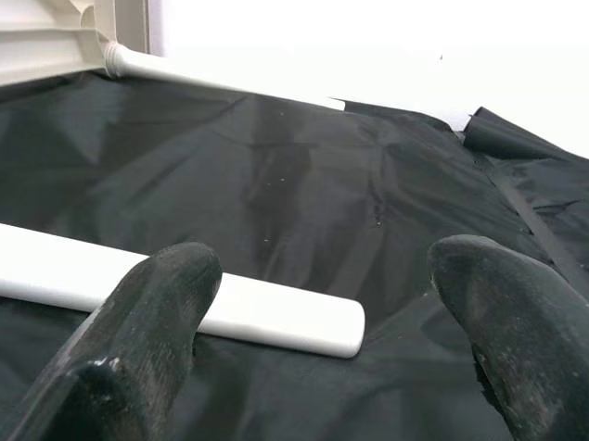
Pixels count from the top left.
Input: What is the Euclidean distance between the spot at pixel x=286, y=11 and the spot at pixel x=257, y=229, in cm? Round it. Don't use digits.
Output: Fifty-four centimetres.
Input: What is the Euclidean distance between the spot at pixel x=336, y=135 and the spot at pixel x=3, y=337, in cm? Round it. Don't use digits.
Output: Thirty-six centimetres.
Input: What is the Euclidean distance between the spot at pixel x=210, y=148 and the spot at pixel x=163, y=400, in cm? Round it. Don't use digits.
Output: Twenty-nine centimetres.
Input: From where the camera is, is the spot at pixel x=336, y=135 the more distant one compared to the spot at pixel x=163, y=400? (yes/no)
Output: Yes.
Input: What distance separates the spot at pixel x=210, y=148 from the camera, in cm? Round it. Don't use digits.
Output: Thirty-four centimetres.
